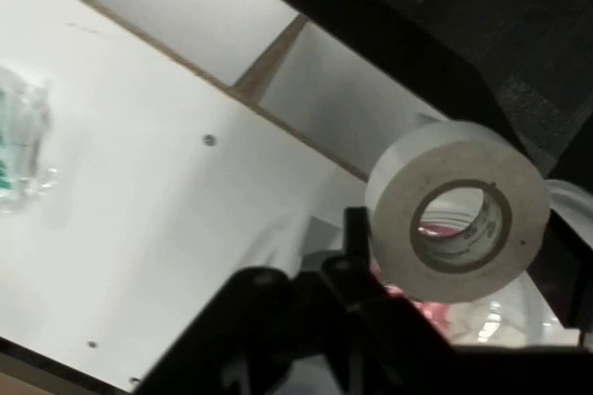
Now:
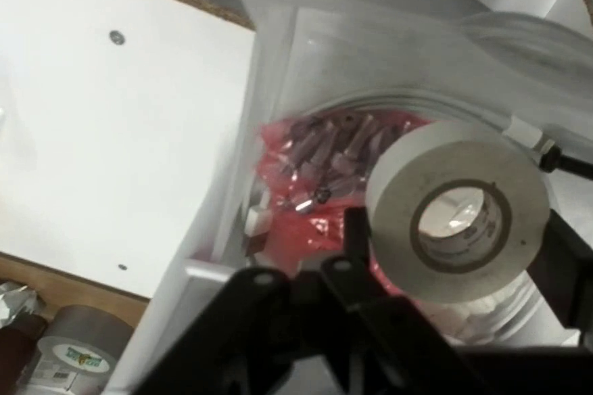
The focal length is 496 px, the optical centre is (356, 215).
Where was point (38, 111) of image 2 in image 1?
[95, 184]
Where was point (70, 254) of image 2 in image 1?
[40, 326]
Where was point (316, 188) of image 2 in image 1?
hidden
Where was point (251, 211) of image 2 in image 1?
hidden
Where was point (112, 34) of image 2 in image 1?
[206, 137]
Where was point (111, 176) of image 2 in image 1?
[136, 251]
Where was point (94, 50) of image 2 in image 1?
[182, 146]
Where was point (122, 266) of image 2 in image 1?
[91, 344]
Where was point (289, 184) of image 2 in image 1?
hidden
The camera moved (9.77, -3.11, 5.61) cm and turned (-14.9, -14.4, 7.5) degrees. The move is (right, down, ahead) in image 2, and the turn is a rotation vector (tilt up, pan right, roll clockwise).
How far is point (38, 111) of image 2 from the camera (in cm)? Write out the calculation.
In image 1: (95, 184)
Lens distortion: small
Without the rotation = (95, 184) rotated by (14.9, 14.4, -7.5) degrees = (222, 84)
Disparity in x = 222 - 38 = 184 px
Pixels from centre = 222 - 356 = -134 px
Depth = (focal length * move right - pixels from centre * move ahead) / disparity = (496 * 9.77 - (-134) * 5.61) / 184 = (4845.92 - (-751.74)) / 184 = 5597.66 / 184 = 30.4 cm
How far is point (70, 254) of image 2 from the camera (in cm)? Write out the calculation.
In image 1: (40, 326)
Lens distortion: small
Without the rotation = (40, 326) rotated by (14.9, 14.4, -7.5) degrees = (207, 217)
Disparity in x = 207 - 70 = 137 px
Pixels from centre = 207 - 356 = -149 px
Depth = (focal length * move right - pixels from centre * move ahead) / disparity = (496 * 9.77 - (-149) * 5.61) / 137 = (4845.92 - (-835.89)) / 137 = 5681.81 / 137 = 41.5 cm
